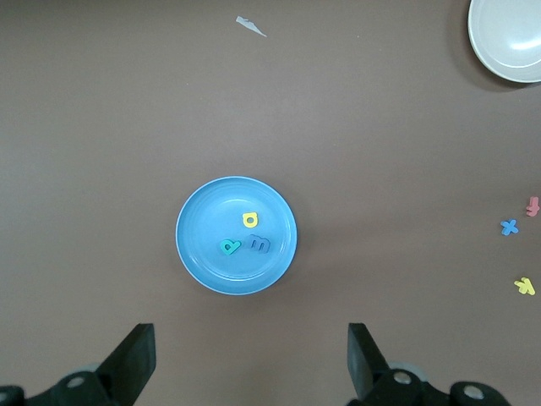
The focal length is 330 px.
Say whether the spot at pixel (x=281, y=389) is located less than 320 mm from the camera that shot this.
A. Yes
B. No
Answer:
B
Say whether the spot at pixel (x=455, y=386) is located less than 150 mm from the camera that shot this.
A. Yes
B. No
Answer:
A
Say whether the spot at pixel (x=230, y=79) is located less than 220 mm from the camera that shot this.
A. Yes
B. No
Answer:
B
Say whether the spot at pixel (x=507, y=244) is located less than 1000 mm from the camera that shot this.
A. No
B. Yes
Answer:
B
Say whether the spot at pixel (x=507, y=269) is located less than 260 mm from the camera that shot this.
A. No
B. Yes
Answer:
A
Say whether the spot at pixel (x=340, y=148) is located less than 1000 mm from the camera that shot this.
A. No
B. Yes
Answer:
B
